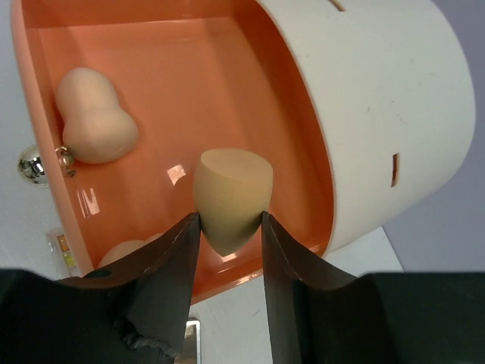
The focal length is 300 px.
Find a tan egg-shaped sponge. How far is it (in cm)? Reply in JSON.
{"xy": [231, 199], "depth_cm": 13.1}
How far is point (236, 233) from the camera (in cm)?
14.2
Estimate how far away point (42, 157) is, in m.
0.114
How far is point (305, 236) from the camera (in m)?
0.216
